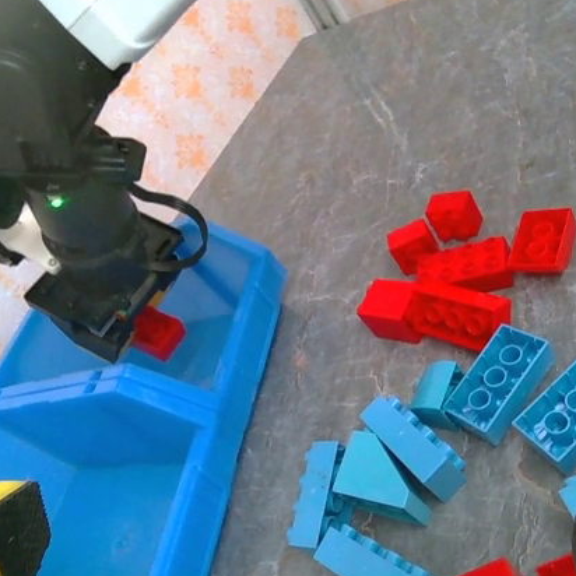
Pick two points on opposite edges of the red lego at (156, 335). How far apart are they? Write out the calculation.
Actual size ≈ 3.5 cm
Opposite edges: (148, 352), (167, 313)
Size in pixels = √((167 − 148)² + (352 − 313)²) = 43 px
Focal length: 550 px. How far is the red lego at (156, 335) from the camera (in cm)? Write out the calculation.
Depth = focal length × actual size ÷ size in pixels = 550 × 3.5 ÷ 43 = 44.8 cm
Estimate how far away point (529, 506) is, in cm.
28.3
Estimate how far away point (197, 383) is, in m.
0.495
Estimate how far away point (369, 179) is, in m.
0.541
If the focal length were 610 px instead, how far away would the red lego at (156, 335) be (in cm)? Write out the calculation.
Depth = focal length × actual size ÷ size in pixels = 610 × 3.5 ÷ 43 = 49.7 cm
